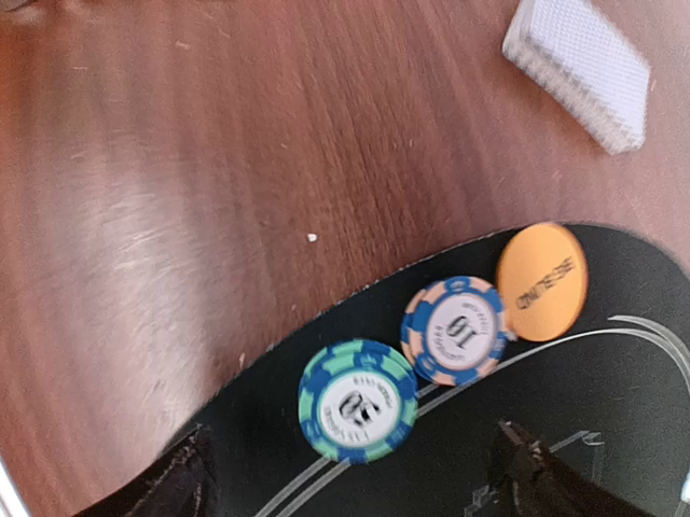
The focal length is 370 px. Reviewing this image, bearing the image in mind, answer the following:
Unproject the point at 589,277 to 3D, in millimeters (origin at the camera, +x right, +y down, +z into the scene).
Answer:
(112, 10, 146)

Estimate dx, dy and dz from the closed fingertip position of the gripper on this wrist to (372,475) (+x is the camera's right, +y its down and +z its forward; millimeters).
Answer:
(7, 30, 31)

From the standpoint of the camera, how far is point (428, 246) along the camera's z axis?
13.2 centimetres

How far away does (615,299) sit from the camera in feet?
0.49

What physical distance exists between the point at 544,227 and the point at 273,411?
12.6 cm

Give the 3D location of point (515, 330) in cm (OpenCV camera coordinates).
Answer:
(6.5, 2.9, 13.2)

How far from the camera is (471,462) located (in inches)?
5.19

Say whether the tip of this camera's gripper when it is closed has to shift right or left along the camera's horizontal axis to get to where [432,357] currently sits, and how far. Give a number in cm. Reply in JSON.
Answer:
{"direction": "right", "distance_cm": 2.7}

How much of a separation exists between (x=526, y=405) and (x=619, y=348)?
6.7 centimetres

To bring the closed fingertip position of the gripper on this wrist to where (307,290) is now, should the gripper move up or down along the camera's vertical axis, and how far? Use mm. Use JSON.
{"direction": "up", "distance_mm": 43}

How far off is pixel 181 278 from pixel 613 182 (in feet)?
0.67

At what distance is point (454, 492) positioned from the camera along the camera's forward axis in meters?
0.13

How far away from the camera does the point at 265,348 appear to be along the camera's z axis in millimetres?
119

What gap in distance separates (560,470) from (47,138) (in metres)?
0.19

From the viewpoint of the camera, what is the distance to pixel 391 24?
0.13 m

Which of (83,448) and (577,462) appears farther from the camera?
(577,462)

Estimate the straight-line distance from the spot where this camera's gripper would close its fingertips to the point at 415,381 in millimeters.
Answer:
42

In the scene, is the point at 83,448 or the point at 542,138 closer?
the point at 83,448

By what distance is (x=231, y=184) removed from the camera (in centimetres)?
11.8

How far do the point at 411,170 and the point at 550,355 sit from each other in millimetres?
100

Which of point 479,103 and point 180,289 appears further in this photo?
point 479,103

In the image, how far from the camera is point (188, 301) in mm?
114

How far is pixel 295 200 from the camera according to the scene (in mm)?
122

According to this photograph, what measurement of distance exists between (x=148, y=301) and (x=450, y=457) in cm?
12.9

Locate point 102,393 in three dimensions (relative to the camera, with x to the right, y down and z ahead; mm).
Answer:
(-90, 50, 106)
